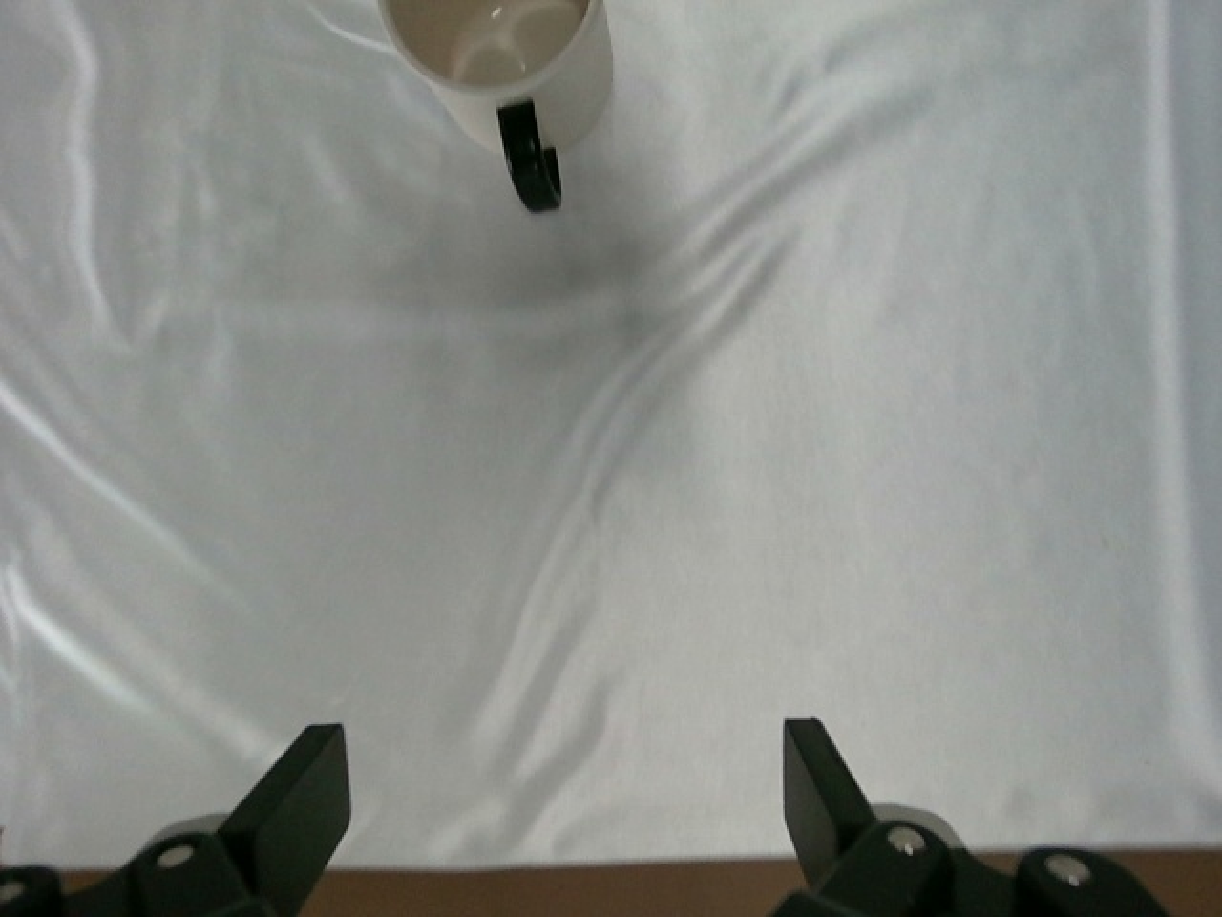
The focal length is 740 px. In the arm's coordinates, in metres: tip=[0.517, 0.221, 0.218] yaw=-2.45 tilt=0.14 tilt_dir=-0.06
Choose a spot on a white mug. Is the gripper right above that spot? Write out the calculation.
White mug: pixel (548, 85)
Spot straight below the gripper: (633, 568)
Gap right in the picture ≈ -0.025 m
Gap up in the picture ≈ 0.209 m
Picture right, in the arm's axes = (cos(yaw), sin(yaw)) = (cos(-2.45), sin(-2.45)) = (-0.770, -0.638)
Picture up, in the arm's axes = (-sin(yaw), cos(yaw)) = (0.638, -0.770)
Move = gap right × picture right + gap up × picture up = -0.025 × (-0.770, -0.638) + 0.209 × (0.638, -0.770) = (0.153, -0.145) m
New position = tip + move = (0.517, 0.221) + (0.153, -0.145) = (0.670, 0.076) m
Distance to move = √(0.153² + (-0.145)²) = 0.211 m
Lined up (within 0.02 m)? 0.211 ≥ 0.02, so no
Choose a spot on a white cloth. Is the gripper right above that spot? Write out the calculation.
White cloth: pixel (825, 421)
Spot straight below the gripper: (633, 568)
Gap right in the picture ≈ 0.097 m
Gap up in the picture ≈ 0.074 m
Picture right, in the arm's axes = (cos(yaw), sin(yaw)) = (cos(-2.45), sin(-2.45)) = (-0.770, -0.638)
Picture up, in the arm's axes = (-sin(yaw), cos(yaw)) = (0.638, -0.770)
Move = gap right × picture right + gap up × picture up = 0.097 × (-0.770, -0.638) + 0.074 × (0.638, -0.770) = (-0.027, -0.119) m
New position = tip + move = (0.517, 0.221) + (-0.027, -0.119) = (0.490, 0.102) m
Distance to move = √((-0.027)² + (-0.119)²) = 0.122 m
Lined up (within 0.02 m)? 0.122 ≥ 0.02, so no
